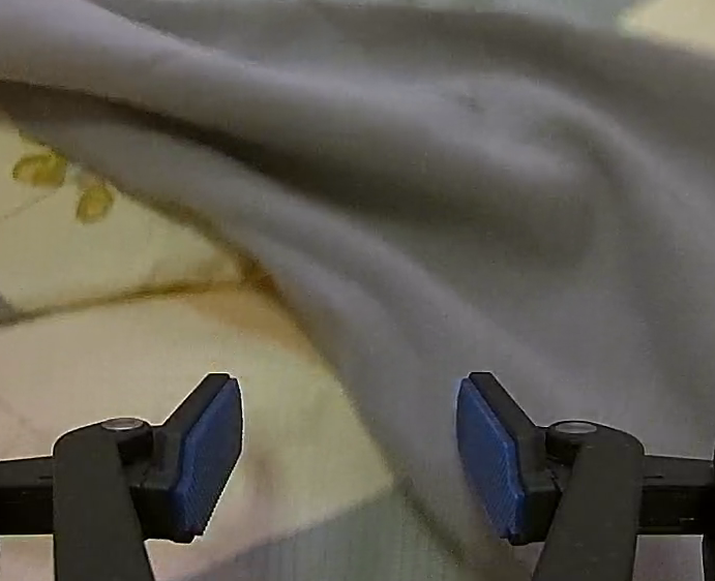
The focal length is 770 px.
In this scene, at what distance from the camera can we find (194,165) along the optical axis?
0.231 metres

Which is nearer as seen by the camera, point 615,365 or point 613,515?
point 613,515

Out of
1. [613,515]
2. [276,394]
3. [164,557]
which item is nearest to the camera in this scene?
[613,515]

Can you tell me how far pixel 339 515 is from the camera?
7.69 inches

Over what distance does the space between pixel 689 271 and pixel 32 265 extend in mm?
197

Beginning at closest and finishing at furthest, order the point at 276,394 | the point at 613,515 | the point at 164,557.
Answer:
the point at 613,515 → the point at 164,557 → the point at 276,394

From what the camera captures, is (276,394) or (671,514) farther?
(276,394)

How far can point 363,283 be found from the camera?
21.3 centimetres

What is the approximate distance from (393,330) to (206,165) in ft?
0.255

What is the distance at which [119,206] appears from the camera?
23.9 centimetres

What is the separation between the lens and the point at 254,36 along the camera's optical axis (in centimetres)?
26.0

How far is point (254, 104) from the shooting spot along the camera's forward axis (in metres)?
0.221

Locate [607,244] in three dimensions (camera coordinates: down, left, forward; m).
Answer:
(-0.012, -0.070, 0.209)

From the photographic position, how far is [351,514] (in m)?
0.195

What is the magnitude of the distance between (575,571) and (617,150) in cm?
17.1

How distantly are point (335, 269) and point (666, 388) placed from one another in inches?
3.78

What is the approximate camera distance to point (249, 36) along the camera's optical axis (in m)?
0.260

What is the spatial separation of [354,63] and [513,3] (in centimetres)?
6.8

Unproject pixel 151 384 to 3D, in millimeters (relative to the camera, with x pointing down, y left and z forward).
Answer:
(27, 58, 213)

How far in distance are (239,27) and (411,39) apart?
61mm

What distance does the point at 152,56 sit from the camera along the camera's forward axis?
0.743ft

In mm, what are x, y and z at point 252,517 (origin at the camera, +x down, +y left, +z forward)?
(59, 27, 194)

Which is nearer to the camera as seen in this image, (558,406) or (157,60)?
(558,406)
